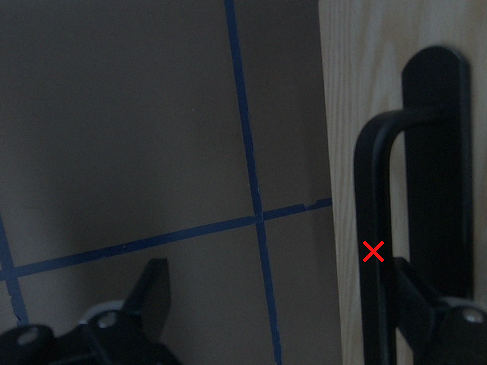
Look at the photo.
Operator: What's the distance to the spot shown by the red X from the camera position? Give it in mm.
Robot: 135
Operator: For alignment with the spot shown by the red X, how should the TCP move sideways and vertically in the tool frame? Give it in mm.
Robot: 36 to the right, then 17 up
